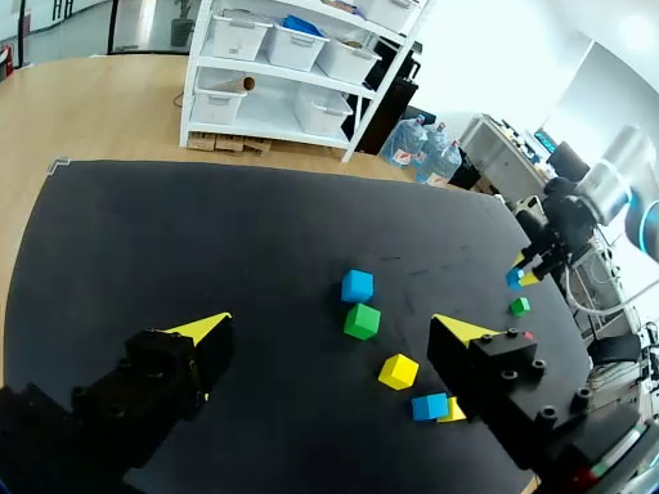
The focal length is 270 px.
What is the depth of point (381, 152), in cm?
224.6
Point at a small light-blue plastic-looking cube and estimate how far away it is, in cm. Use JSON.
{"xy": [427, 407], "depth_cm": 23.6}
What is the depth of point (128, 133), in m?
1.306
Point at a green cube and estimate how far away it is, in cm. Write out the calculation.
Pixel: (362, 319)
Edge pixels: (356, 338), (369, 306)
Apparent size = √((369 − 356)² + (338 − 306)²) = 35 px
Actual size ≈ 3.9 cm
Distance = focal length × actual size ÷ apparent size = 270 × 3.9 ÷ 35 = 30.1 cm
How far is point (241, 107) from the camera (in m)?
1.595
